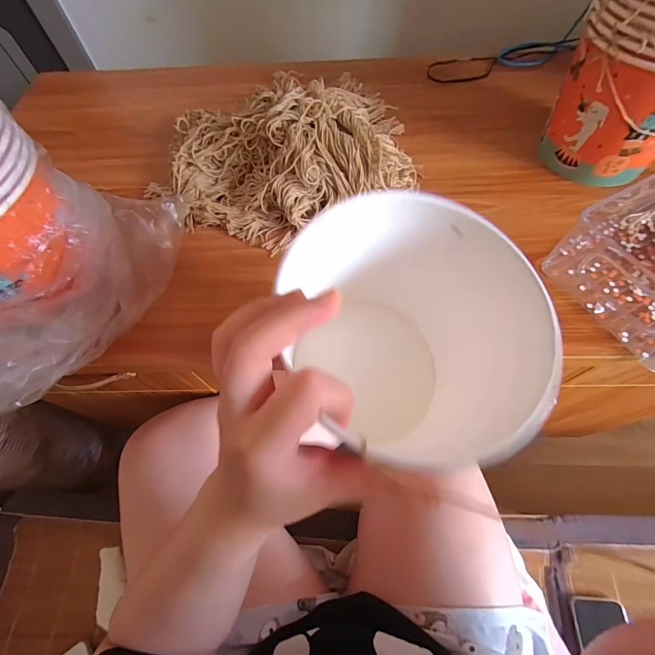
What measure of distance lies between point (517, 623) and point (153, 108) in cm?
92.4

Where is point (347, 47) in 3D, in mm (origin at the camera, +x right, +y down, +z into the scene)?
(45, -632, 764)

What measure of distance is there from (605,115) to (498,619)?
56.0 cm

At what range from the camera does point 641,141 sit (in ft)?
1.193

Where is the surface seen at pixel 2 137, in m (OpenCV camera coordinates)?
(-0.243, -0.142, 0.253)

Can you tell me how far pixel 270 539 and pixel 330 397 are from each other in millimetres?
411

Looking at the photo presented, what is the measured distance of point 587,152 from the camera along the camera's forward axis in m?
0.397

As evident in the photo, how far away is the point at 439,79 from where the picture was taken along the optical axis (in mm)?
542

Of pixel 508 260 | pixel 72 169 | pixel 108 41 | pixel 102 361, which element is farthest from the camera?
pixel 108 41

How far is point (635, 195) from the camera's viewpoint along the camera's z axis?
1.313 feet

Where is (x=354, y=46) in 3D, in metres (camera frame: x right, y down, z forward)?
(0.061, -0.629, 0.756)

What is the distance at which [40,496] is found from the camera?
730 millimetres

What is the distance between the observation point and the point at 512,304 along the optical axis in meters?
0.222

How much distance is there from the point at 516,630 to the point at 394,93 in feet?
2.364

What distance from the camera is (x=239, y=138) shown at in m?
0.412

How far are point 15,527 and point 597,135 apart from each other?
3.132 feet

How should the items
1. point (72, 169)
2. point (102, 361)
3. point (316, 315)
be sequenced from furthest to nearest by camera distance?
1. point (72, 169)
2. point (102, 361)
3. point (316, 315)

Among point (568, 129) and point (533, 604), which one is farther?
point (533, 604)

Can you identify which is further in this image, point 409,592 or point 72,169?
point 72,169

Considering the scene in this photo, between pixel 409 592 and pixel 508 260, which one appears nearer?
pixel 508 260

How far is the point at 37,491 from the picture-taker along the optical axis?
2.374 ft

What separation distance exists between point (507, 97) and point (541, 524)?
66.9cm

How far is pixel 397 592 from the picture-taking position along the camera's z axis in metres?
0.407
